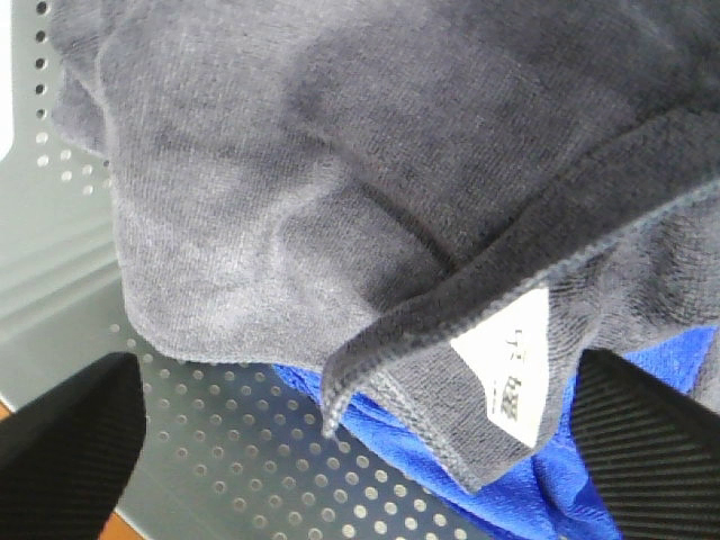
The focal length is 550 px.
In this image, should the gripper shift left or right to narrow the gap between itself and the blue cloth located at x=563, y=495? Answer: Right.
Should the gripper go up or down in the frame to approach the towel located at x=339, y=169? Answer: Up.
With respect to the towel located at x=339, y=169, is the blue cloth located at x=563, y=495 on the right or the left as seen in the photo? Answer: Right.
